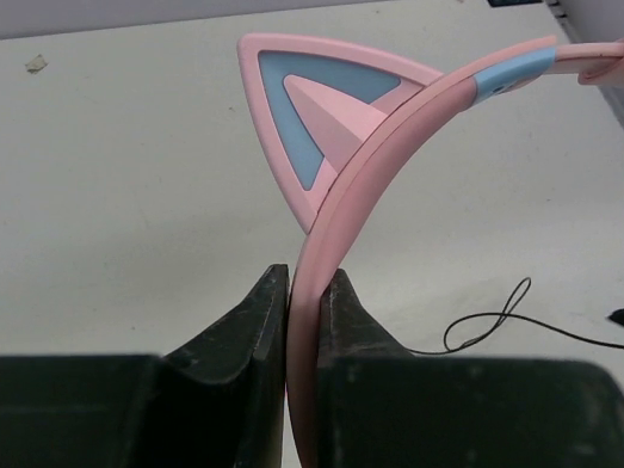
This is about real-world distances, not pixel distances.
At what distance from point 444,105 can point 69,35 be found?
27.42 inches

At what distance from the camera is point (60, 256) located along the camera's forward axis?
1.767 feet

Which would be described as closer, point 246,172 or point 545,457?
point 545,457

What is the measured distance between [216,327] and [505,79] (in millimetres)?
95

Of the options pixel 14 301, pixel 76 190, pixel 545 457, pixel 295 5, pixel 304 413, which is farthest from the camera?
pixel 295 5

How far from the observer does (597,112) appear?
28.48 inches

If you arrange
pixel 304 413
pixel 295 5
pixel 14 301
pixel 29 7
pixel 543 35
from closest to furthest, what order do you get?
pixel 304 413 < pixel 14 301 < pixel 29 7 < pixel 295 5 < pixel 543 35

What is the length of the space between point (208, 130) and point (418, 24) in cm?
39.3

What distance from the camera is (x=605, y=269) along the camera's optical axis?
0.618 m

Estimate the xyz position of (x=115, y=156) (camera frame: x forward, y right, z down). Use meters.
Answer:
(0.592, -0.247, -0.097)

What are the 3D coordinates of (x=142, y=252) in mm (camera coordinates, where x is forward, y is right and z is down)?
(552, -197, 21)

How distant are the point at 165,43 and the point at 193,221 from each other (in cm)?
28.2

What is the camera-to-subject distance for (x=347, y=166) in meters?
0.118

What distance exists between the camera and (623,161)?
692 millimetres

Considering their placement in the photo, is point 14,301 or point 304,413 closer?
point 304,413

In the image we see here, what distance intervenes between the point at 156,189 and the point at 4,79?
25.8 cm

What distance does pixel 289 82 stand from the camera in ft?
0.396

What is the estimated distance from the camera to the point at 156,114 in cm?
62.3

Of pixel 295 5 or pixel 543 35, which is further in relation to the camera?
pixel 543 35

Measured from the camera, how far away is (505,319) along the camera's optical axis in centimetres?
57.5

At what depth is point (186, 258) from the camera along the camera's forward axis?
55.5cm

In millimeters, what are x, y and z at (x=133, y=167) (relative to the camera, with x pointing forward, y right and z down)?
(590, -224, -83)

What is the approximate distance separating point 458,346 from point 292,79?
0.501 metres
